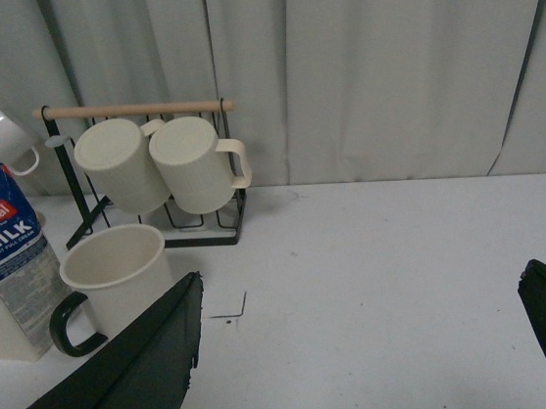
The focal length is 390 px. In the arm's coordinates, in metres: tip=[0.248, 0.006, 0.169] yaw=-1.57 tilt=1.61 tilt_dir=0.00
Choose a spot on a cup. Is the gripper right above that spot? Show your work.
Cup: pixel (116, 270)
Going straight down, the gripper lands: below the picture
Error right in the picture ≈ -0.230 m
Error up in the picture ≈ 0.254 m
Picture right, in the arm's axes = (cos(yaw), sin(yaw)) = (cos(-1.57), sin(-1.57)) = (0.001, -1.000)
Picture up, in the arm's axes = (-sin(yaw), cos(yaw)) = (1.000, 0.001)
Move = error right * picture right + error up * picture up = -0.230 * (0.001, -1.000) + 0.254 * (1.000, 0.001) = (0.254, 0.230) m
New position = tip + move = (0.248, 0.006) + (0.254, 0.230) = (0.502, 0.236) m
Length of the move = sqrt(0.254^2 + 0.230^2) = 0.343 m
Lined up (within 0.02 m)? 0.343 >= 0.02, so no
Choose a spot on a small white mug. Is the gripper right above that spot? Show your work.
Small white mug: pixel (112, 155)
Going straight down, the gripper lands: below the picture
Error right in the picture ≈ -0.230 m
Error up in the picture ≈ 0.312 m
Picture right, in the arm's axes = (cos(yaw), sin(yaw)) = (cos(-1.57), sin(-1.57)) = (0.001, -1.000)
Picture up, in the arm's axes = (-sin(yaw), cos(yaw)) = (1.000, 0.001)
Move = error right * picture right + error up * picture up = -0.230 * (0.001, -1.000) + 0.312 * (1.000, 0.001) = (0.312, 0.230) m
New position = tip + move = (0.248, 0.006) + (0.312, 0.230) = (0.560, 0.236) m
Length of the move = sqrt(0.312^2 + 0.230^2) = 0.388 m
Lined up (within 0.02 m)? 0.388 >= 0.02, so no
